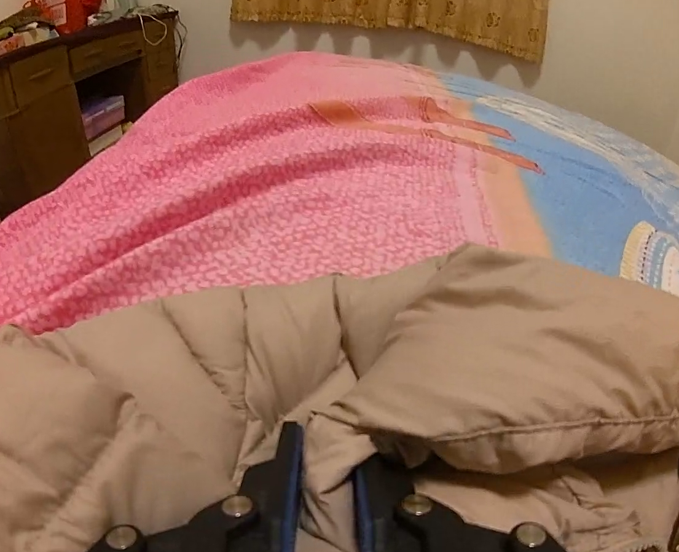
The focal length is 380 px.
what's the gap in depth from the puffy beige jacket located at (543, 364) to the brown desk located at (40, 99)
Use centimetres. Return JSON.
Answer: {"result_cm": 75.6}
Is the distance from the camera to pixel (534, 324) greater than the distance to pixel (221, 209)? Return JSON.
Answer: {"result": false}
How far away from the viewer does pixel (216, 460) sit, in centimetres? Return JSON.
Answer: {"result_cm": 9.0}
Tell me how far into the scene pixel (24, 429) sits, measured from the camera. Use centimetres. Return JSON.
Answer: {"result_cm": 6.1}
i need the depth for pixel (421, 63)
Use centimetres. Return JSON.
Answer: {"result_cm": 153.9}
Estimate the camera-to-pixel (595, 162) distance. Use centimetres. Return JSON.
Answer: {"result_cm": 46.2}
